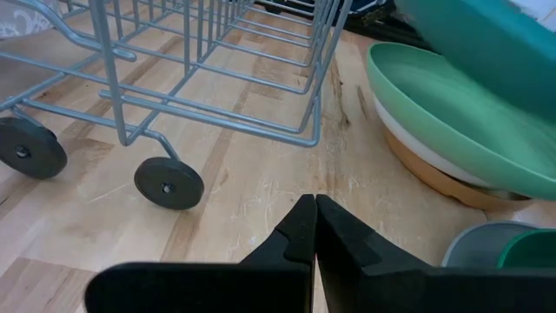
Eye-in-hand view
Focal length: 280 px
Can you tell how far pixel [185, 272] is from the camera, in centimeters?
About 3.4 centimeters
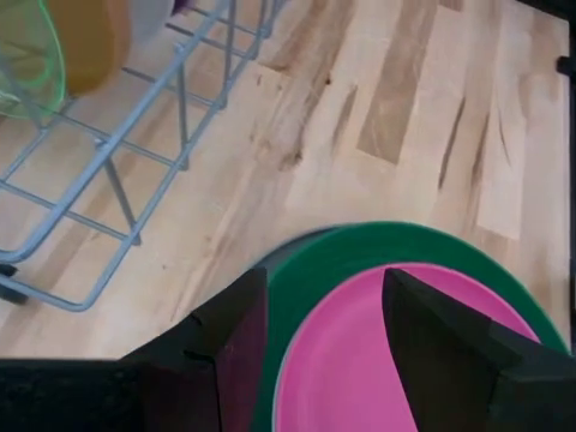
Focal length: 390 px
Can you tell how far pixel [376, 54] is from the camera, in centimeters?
About 44.7 centimeters
